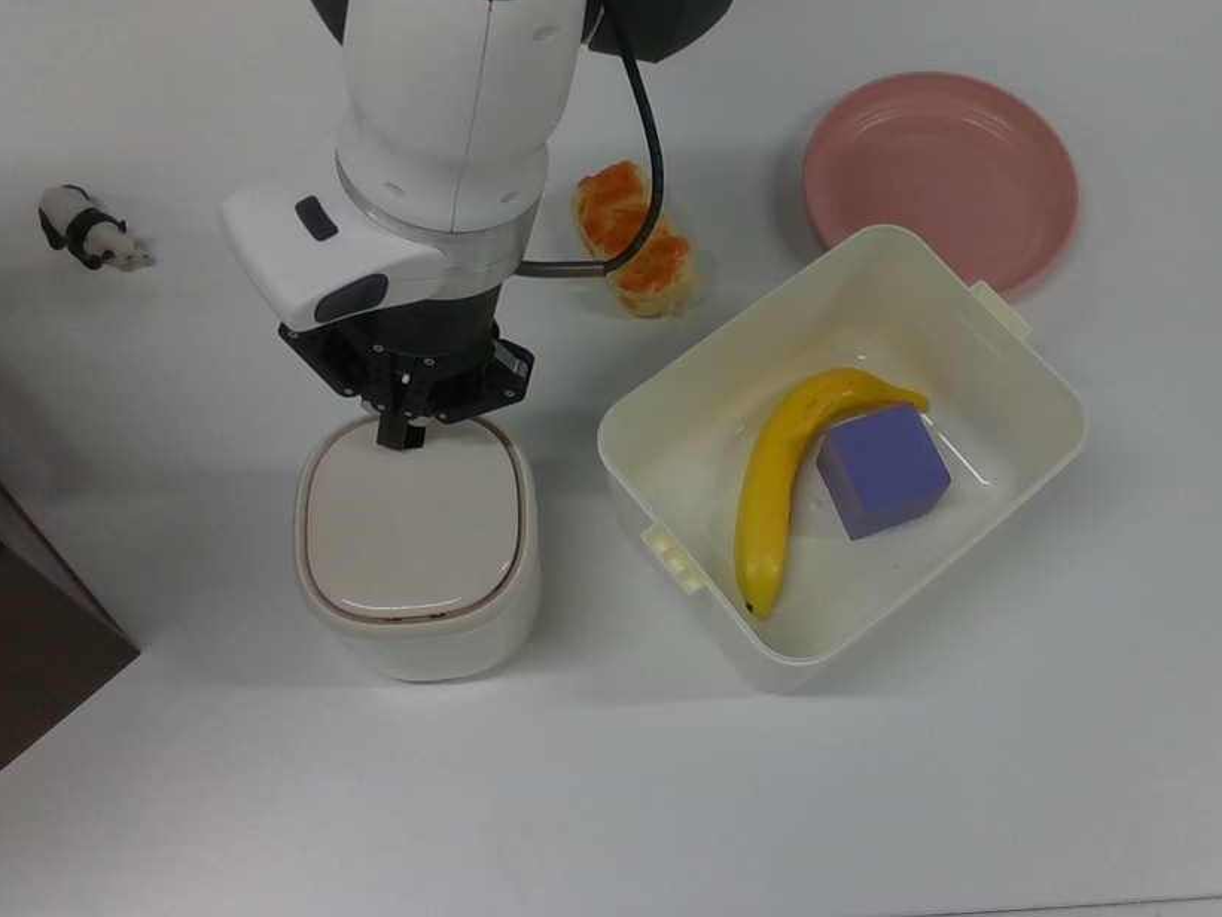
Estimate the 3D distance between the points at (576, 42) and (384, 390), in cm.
25.3
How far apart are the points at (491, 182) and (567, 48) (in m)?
0.066
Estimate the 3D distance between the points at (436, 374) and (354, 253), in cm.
13.0
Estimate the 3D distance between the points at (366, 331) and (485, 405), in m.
0.094
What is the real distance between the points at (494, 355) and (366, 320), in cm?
7.9
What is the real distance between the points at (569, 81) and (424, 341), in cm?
15.9
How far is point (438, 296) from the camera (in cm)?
56.5
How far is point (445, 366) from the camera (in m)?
0.659
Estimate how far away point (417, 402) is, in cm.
67.9
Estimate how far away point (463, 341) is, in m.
0.615
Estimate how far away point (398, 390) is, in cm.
71.1
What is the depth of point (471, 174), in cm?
50.6
